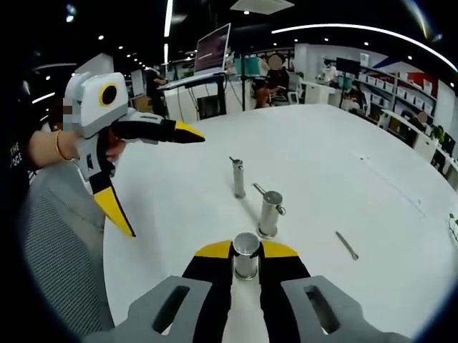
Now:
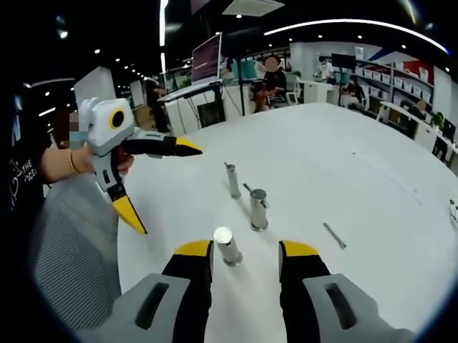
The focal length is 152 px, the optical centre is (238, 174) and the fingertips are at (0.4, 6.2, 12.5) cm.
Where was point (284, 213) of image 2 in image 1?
[295, 218]
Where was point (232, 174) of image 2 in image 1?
[239, 171]
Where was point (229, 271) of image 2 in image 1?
[240, 285]
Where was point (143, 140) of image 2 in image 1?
[137, 122]
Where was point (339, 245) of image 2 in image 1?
[351, 256]
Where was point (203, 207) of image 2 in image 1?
[203, 206]
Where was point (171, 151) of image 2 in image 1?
[169, 136]
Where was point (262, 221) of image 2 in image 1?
[271, 228]
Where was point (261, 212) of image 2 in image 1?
[273, 218]
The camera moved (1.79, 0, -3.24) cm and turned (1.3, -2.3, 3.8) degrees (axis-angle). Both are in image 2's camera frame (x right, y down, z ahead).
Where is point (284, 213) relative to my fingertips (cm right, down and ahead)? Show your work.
In image 1: (295, 218)
Lens distortion: too large to triangulate
Depth by eye ≈ 22.4 cm
Right of the camera ≈ 7.1 cm
Down from the camera ≈ 6.1 cm
Offset = (right, down, depth) - fingertips = (7.1, 6.1, 22.4) - (0.4, 6.2, 12.5) = (6.7, -0.1, 9.9) cm
Would the fingertips close on that exact spot? no
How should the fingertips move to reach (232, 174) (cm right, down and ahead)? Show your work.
In image 1: (239, 171)
Lens distortion: small
Corrected for the turn = (239, 171) rotated by (-1.3, 2.3, -3.8) degrees = (245, 174)
Parallax in x = 245 - 232 = 13 px
Pixels from centre = 245 - 238 = 7 px
Depth = (focal length * move right - pixels from centre * move ahead) / parallax = (152 * 1.79 - 7 * (-3.24)) / 13 = (272.08 - (-22.68)) / 13 = 294.76 / 13 = 22.7 cm
Right of the camera = (x - centre x) * depth / focal length = (232 - 238) * 22.7 / 152 = -0.9 cm
Down from the camera = (y - centre y) * depth / focal length = (174 - 174) * 22.7 / 152 = 0.0 cm
Offset = (right, down, depth) - fingertips = (-0.9, 0.0, 22.7) - (0.4, 6.2, 12.5) = (-1.3, -6.2, 10.2) cm
Would the fingertips close on that exact spot? no
